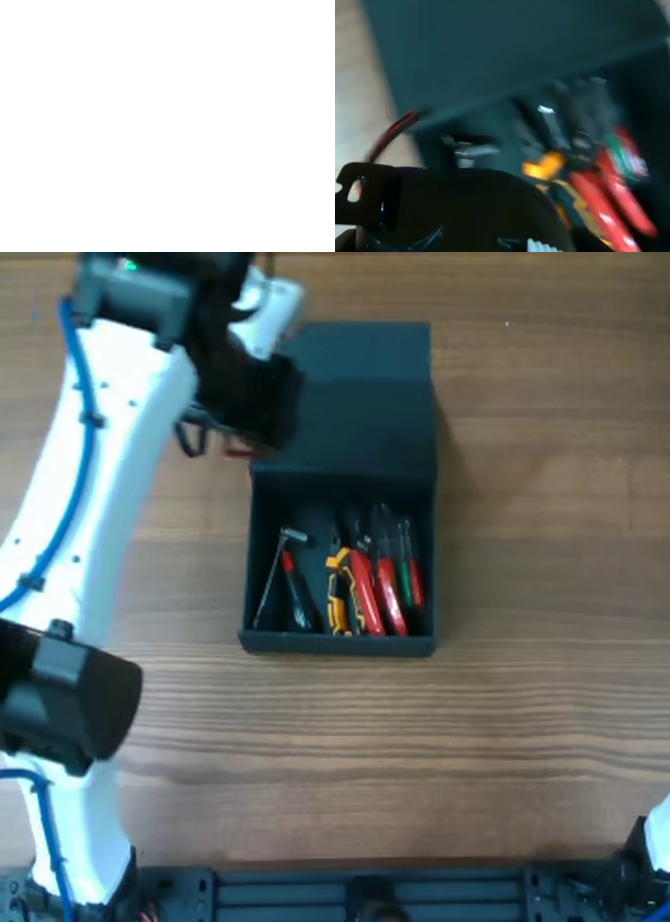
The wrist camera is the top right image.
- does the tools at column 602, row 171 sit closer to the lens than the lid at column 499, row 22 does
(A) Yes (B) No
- (B)
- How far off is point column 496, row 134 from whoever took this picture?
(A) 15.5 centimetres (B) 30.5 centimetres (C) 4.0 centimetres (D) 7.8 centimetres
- (B)
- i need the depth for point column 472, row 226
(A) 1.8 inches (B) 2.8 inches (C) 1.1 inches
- (B)
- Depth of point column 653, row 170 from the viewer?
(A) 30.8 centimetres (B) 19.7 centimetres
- (A)
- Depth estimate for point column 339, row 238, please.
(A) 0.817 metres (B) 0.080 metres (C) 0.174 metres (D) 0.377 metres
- (B)
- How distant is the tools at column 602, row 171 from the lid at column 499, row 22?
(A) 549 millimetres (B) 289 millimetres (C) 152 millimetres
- (C)
